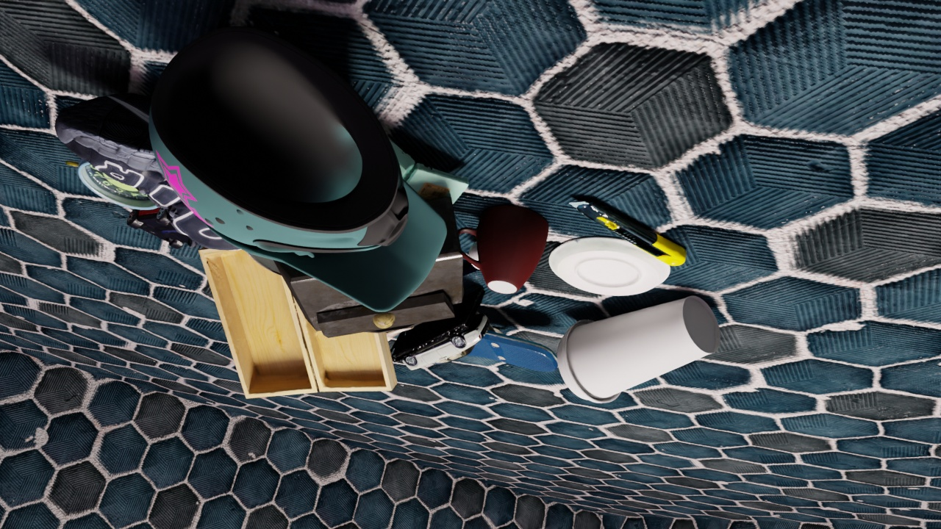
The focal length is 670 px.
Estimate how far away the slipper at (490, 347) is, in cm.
114.4
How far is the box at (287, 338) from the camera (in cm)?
99.4
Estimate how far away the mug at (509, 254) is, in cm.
82.0
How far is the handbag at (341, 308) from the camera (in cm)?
79.1
